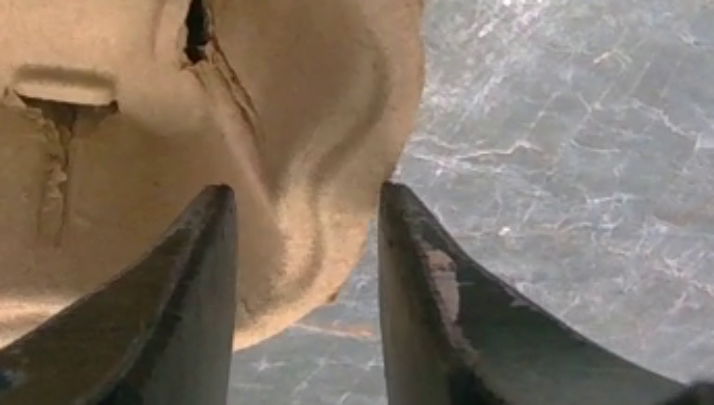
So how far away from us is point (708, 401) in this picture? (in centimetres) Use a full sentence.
The range from the camera to point (708, 401) is 3.4 centimetres.
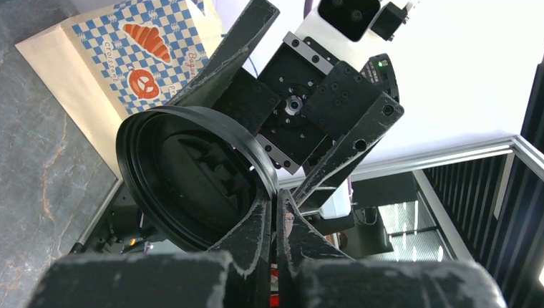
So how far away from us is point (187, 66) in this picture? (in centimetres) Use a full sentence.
The range from the camera to point (187, 66) is 47.0 centimetres.
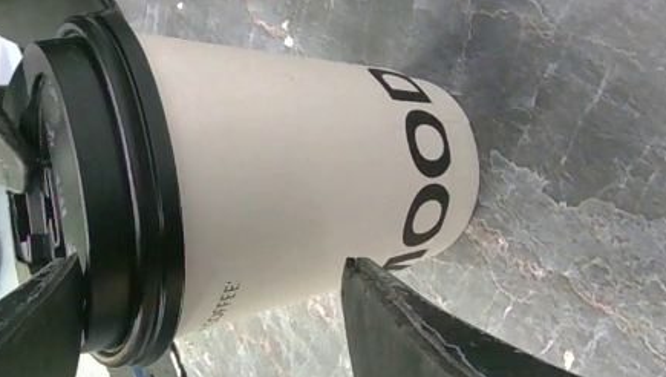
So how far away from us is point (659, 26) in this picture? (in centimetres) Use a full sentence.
The range from the camera to point (659, 26) is 16.6 centimetres.
